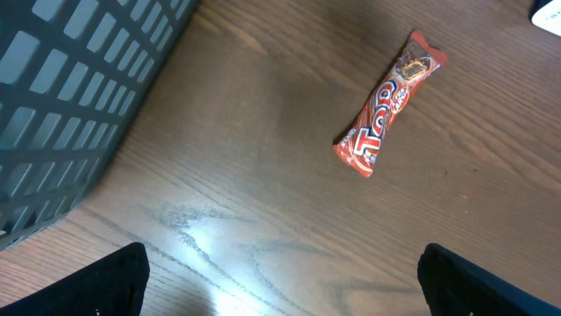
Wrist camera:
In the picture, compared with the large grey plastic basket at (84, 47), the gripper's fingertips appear lower.
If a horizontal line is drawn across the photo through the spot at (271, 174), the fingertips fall below it.
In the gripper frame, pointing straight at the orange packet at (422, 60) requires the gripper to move up.
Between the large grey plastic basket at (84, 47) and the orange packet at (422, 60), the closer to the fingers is the large grey plastic basket.
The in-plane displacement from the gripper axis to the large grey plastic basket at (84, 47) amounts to 12.3 cm left and 5.7 cm up.
